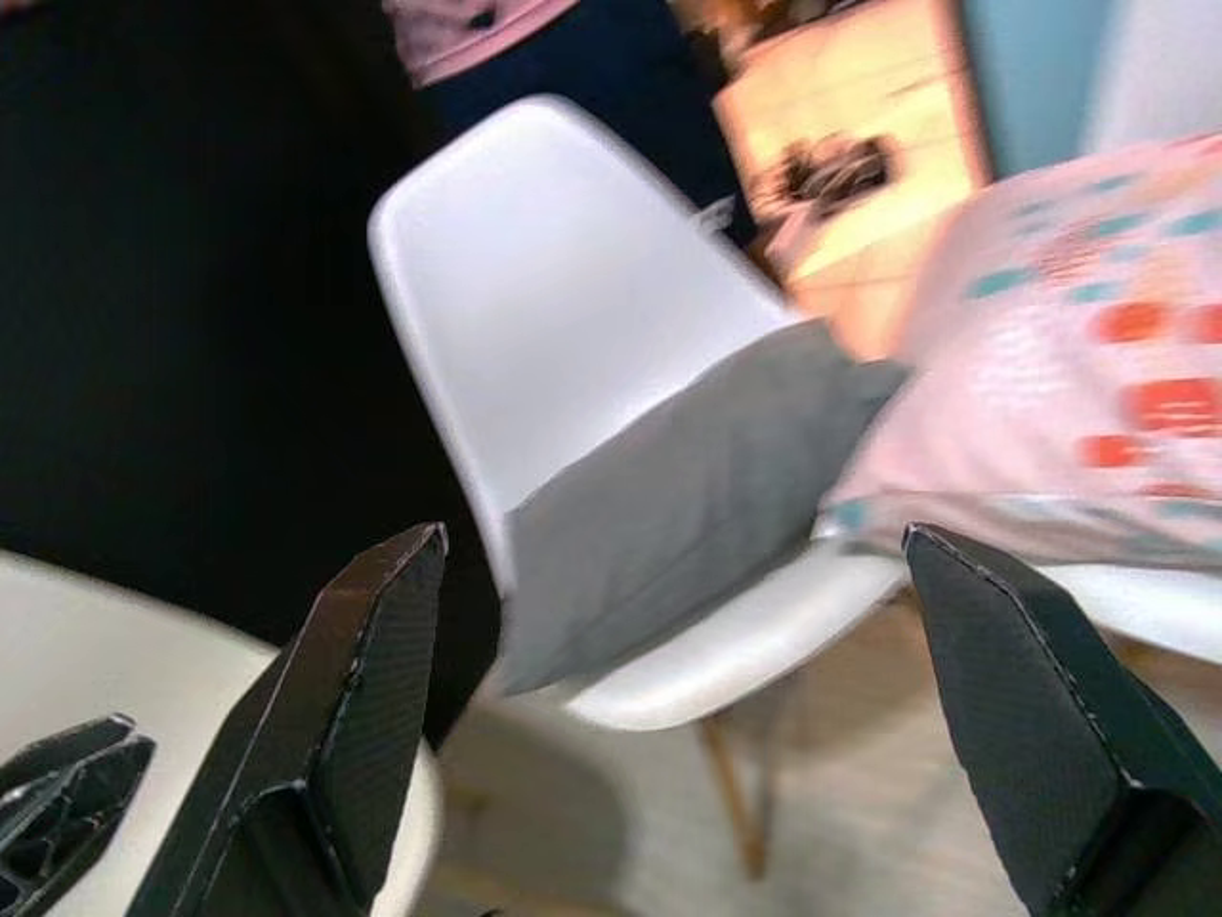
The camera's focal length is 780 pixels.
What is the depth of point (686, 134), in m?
0.920
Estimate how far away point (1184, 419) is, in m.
0.413
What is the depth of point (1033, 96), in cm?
75.4
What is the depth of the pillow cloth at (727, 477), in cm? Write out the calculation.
Physical size ≈ 38.3 cm
Endpoints: (506, 630), (891, 365)
Size in pixels = √((891 − 506)² + (630 − 365)²) = 467 px
Depth = focal length × physical size ÷ size in pixels = 780 × 38.3 ÷ 467 = 64.0 cm
